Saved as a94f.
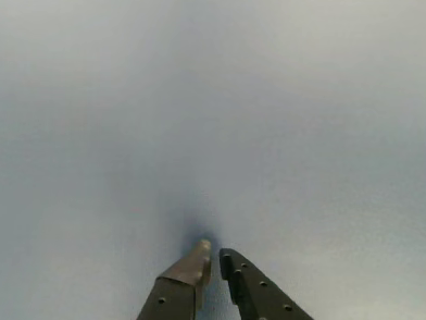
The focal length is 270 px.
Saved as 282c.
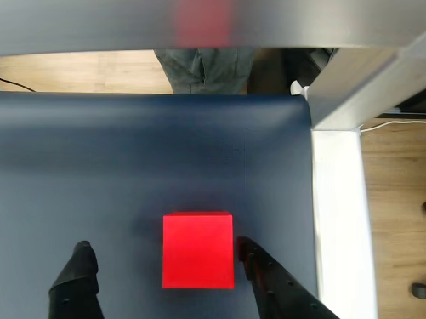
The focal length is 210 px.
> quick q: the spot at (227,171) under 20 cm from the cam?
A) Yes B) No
A)
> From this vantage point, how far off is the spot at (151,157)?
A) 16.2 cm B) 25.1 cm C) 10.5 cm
A)
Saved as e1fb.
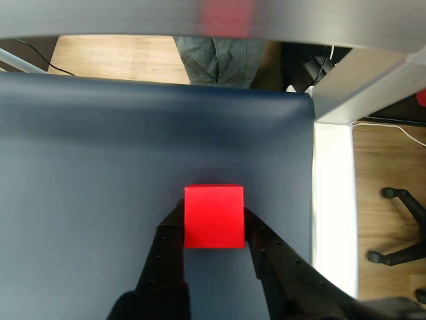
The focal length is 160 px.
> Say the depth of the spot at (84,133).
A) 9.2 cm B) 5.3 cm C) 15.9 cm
C)
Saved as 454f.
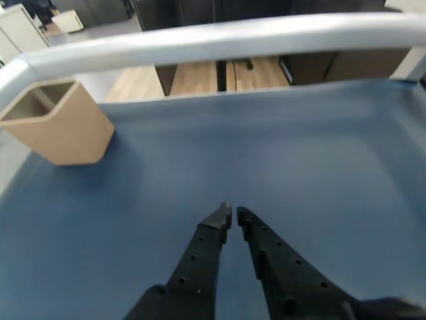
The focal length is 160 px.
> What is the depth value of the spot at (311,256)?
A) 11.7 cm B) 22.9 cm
B)
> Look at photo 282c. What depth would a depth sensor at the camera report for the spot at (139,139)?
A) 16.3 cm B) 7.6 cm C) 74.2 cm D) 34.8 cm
A)
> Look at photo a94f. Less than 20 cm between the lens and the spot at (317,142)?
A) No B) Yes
B)
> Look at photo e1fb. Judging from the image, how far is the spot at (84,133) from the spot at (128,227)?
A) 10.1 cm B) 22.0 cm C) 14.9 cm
A)
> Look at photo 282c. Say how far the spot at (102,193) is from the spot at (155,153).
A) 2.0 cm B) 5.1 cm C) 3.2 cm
B)
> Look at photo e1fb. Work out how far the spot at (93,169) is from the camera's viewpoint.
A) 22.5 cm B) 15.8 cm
B)
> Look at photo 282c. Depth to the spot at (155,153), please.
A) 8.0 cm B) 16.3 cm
B)
